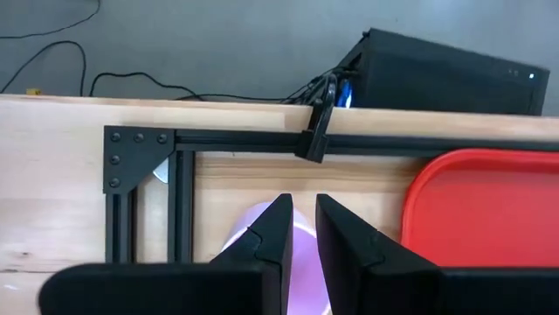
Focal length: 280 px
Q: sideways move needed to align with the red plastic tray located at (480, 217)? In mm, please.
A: 204 mm to the right.
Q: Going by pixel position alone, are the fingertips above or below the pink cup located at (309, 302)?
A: Above.
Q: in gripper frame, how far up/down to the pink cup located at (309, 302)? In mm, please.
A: 117 mm down.
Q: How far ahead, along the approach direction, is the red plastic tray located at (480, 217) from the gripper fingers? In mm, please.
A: 166 mm.
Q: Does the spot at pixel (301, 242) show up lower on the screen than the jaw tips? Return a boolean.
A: True.
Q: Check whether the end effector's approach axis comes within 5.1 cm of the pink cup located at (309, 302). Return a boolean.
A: False
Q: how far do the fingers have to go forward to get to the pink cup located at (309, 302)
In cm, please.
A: 6.5 cm.
